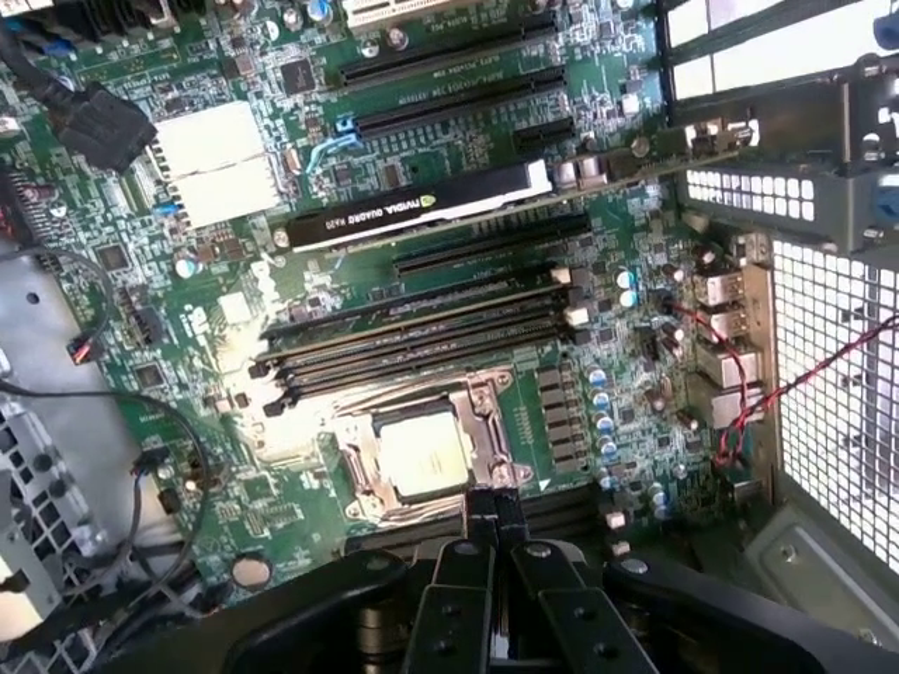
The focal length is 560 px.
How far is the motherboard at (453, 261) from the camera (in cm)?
26.4
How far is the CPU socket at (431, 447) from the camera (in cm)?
28.7
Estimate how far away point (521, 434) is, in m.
0.288
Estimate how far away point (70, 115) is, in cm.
17.2
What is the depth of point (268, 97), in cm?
23.2
